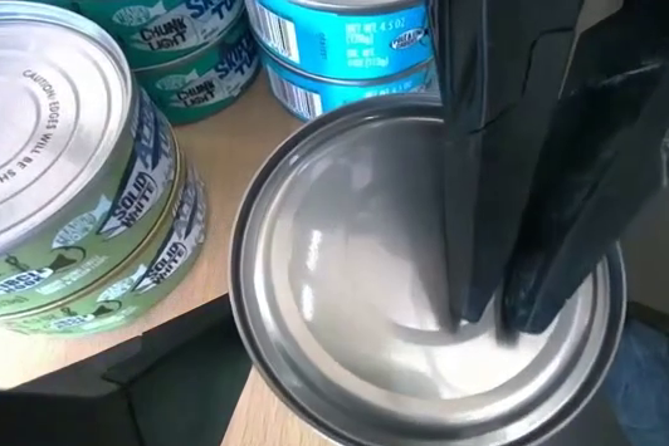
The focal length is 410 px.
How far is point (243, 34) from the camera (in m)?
0.168
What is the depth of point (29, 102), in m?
0.110
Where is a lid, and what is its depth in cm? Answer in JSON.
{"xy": [404, 339], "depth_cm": 10.5}
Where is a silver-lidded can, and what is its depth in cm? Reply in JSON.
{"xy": [341, 289], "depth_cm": 10.8}
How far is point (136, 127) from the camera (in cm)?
11.0
